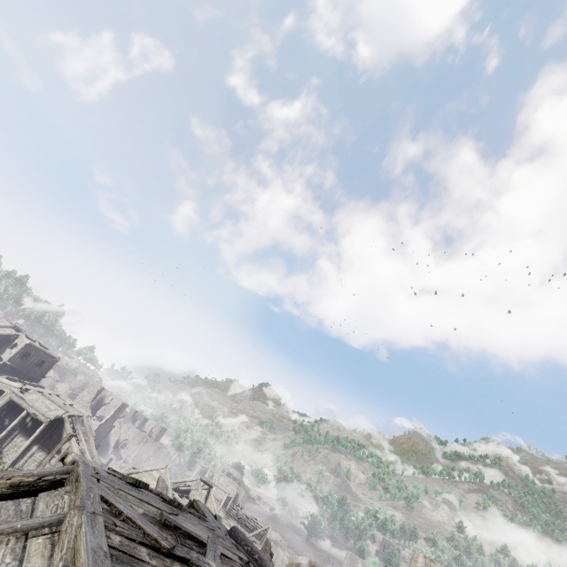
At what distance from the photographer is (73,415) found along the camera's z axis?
3141 centimetres

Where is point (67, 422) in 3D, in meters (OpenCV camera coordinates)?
(-22.82, 14.66, 29.98)

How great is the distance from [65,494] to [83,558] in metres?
2.52

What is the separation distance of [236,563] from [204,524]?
6.04 ft

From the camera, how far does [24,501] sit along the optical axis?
5.38m

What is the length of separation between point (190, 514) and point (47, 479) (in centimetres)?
413

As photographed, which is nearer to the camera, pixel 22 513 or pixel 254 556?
pixel 22 513

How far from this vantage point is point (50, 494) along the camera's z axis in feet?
18.6

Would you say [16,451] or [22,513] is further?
[16,451]

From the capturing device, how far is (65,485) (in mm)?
6461

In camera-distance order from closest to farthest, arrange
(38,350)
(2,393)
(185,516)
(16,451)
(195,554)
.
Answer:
1. (195,554)
2. (185,516)
3. (16,451)
4. (2,393)
5. (38,350)

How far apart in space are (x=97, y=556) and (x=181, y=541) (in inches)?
118

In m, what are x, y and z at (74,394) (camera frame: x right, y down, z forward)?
(-51.29, 27.33, 69.69)

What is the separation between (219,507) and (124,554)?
54.8m

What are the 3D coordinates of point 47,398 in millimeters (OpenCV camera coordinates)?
(-26988, 13114, 32406)

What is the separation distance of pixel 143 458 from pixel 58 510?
3565 inches

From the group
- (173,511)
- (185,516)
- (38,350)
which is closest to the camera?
(173,511)

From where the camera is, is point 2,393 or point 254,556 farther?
point 2,393

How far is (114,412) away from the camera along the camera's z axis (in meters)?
49.0

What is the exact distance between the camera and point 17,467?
26.7 m

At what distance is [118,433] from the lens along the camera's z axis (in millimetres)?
70312

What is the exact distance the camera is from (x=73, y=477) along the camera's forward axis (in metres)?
6.41

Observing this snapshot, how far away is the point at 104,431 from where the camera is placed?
4944 centimetres
